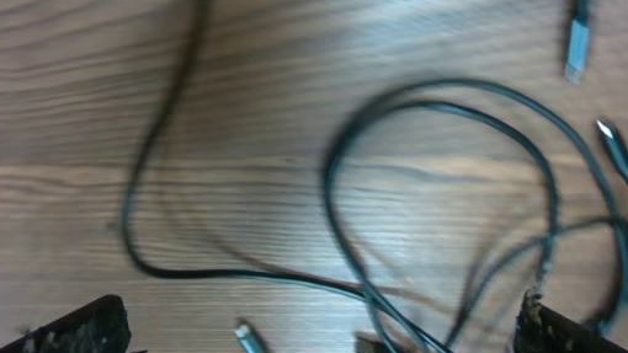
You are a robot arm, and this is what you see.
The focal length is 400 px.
Depth estimate for the point at x=388, y=134, please. [mm]
Somewhere near 212mm.
How far from the camera would you say the point at x=626, y=246 is (mm)?
The depth is 234mm.
farther from camera: the point at x=294, y=347 or the point at x=74, y=220?
The point at x=294, y=347, I'd say.
how far away is the point at x=241, y=172 from the camera in this shot
[mm]
Close to 223mm.
How far apart, point to point, are the point at x=626, y=246 and the point at x=546, y=203 (mm)?
About 61mm.
Kindly provide the distance between the point at x=74, y=220 and the point at x=388, y=134. [mm]
The distance is about 188mm.
